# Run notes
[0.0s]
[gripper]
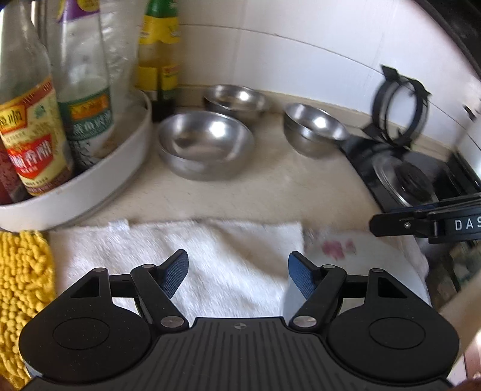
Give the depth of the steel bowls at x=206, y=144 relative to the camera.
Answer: 27.8cm
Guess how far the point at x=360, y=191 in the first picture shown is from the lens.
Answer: 32.3cm
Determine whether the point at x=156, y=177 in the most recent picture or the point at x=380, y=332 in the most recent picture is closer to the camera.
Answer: the point at x=380, y=332 in the most recent picture
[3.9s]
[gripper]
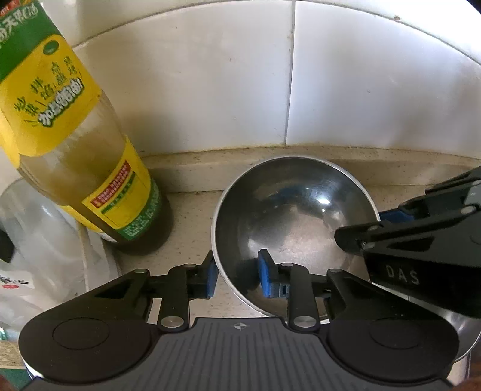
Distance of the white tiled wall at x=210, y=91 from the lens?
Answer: 13.9cm
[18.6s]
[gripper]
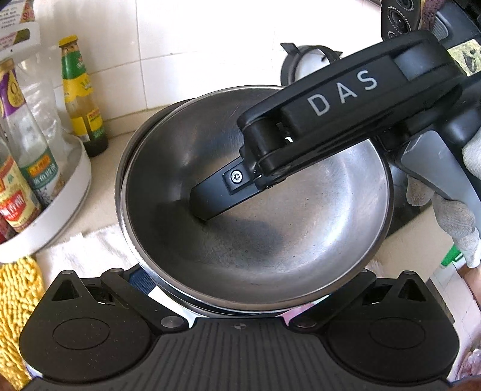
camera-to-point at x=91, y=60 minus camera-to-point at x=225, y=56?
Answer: -13.1cm
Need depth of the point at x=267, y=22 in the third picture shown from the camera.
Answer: 41.5cm
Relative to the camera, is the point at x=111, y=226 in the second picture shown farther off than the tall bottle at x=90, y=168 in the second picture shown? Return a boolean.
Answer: true
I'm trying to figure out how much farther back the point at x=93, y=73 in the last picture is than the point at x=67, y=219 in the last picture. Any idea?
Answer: 7.0cm
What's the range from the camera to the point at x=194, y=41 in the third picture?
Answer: 39.5cm
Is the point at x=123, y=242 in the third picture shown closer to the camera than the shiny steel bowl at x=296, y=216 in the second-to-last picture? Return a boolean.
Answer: false
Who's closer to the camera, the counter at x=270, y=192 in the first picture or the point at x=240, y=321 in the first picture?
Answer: the point at x=240, y=321 in the first picture
